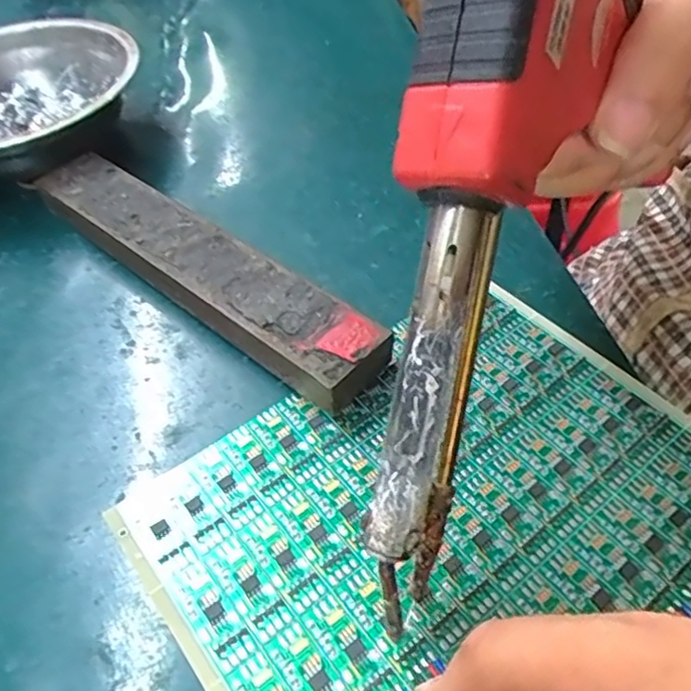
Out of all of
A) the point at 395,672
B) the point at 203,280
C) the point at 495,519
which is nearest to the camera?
the point at 395,672

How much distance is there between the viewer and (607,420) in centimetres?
21.1

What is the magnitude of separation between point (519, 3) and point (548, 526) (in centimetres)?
13.9

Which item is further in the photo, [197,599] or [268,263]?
[268,263]

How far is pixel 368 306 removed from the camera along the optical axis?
258 mm

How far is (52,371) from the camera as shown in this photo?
24.0 cm

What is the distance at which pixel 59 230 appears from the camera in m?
0.297

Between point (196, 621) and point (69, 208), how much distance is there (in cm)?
19.2

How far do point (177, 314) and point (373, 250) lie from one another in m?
0.087

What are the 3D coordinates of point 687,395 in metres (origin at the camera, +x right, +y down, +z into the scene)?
(0.127, 0.018, 0.237)

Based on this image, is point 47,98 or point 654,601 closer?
point 654,601

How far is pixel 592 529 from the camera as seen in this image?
18.8 cm

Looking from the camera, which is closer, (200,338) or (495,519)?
(495,519)

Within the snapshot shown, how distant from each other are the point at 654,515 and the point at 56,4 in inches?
20.74

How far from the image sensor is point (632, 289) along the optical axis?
27.4 cm

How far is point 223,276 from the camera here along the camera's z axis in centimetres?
24.1

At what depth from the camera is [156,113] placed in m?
0.363

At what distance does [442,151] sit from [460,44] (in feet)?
0.075

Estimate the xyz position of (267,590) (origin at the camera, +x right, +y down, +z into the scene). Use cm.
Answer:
(-2.2, 7.0, 18.2)

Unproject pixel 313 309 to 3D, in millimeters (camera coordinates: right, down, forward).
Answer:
(-11, -13, 226)

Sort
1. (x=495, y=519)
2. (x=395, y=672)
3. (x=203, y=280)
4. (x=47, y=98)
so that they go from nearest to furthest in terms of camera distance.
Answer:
(x=395, y=672)
(x=495, y=519)
(x=203, y=280)
(x=47, y=98)

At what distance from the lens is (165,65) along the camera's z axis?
0.404 m

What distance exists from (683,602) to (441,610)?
0.065m
